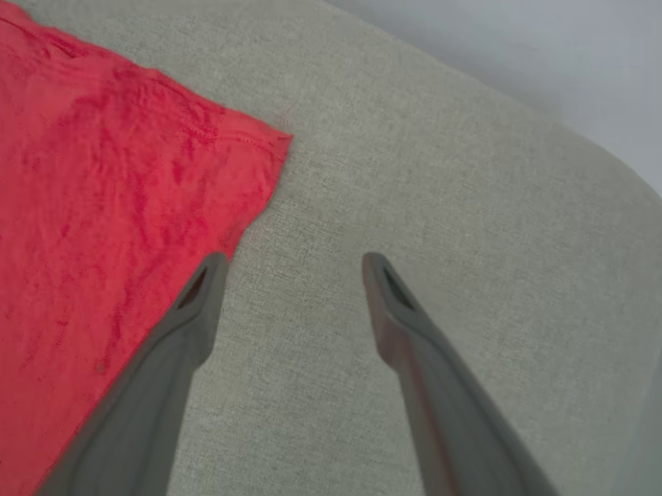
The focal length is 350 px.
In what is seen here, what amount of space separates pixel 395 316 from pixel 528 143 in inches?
9.99

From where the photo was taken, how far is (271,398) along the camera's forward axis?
0.212 meters

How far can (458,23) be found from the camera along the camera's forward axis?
38.9cm

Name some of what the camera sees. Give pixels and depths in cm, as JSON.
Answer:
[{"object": "pale wall", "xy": [544, 56], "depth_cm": 39.3}]

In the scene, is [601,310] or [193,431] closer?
[193,431]

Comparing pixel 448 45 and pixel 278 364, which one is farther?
pixel 448 45

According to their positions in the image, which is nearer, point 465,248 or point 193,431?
point 193,431

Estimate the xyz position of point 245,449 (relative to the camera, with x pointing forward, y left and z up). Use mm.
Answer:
(208, 52, -124)

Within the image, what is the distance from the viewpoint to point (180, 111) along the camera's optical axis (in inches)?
8.03

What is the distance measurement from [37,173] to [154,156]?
6.8cm

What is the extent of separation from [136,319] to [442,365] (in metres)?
0.180

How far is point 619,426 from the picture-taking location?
28.8cm

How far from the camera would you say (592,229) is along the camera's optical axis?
28.7cm

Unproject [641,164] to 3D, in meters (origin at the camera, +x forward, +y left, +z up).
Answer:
(0.495, -0.411, 0.111)

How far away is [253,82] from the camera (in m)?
0.220

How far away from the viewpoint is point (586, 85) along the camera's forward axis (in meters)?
0.409

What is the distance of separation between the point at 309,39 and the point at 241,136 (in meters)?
0.087

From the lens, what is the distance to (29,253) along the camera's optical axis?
0.177 metres
